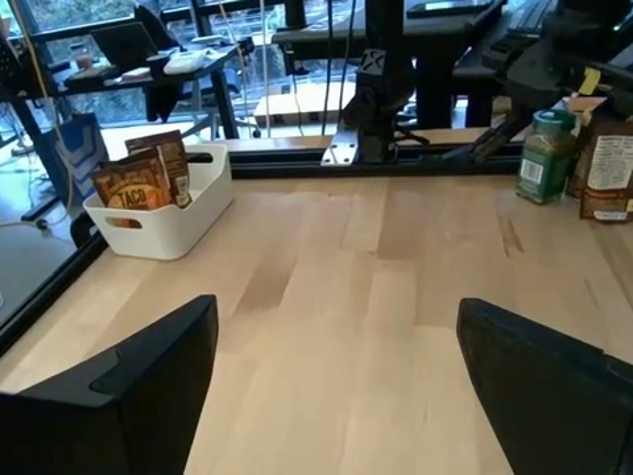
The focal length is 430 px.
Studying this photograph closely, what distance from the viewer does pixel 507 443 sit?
88 millimetres

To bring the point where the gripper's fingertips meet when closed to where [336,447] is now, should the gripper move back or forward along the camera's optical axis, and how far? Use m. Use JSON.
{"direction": "forward", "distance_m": 0.212}

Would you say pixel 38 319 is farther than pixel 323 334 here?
Yes

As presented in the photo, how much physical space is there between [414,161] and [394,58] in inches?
6.13

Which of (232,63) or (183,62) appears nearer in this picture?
(183,62)

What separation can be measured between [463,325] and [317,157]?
0.644 m

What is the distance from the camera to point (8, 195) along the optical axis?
3009mm

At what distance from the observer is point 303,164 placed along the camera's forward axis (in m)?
0.703

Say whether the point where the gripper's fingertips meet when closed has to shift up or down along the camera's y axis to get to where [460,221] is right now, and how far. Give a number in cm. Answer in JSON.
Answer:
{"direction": "up", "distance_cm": 4.1}

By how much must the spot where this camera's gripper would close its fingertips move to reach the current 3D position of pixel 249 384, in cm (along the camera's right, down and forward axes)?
(-6.3, 11.2, 26.8)

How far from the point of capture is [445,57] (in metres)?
0.866

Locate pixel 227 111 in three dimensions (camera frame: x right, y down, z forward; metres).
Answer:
(-0.485, -0.680, 2.284)

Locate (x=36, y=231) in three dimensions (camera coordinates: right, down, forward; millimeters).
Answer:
(-1749, -37, 2535)

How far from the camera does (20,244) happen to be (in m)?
2.439

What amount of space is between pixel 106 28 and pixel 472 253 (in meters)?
2.407

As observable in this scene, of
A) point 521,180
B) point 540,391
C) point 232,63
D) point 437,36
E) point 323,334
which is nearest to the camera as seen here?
point 540,391

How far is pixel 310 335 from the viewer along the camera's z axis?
1.371 ft

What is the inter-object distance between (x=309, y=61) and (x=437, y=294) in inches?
29.93

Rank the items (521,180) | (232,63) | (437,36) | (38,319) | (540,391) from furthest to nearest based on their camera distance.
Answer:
(232,63) > (437,36) > (521,180) > (38,319) > (540,391)

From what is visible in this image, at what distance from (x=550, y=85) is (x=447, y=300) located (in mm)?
249

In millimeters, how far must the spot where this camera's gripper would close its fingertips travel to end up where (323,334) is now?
317

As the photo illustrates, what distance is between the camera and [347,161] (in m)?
0.683

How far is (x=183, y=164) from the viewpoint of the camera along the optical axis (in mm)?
607

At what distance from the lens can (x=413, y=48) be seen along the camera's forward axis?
87.9 centimetres

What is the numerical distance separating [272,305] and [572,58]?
1.307ft

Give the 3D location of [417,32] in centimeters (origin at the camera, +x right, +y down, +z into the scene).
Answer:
(19.7, -40.4, 85.5)

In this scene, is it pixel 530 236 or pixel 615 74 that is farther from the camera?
pixel 530 236
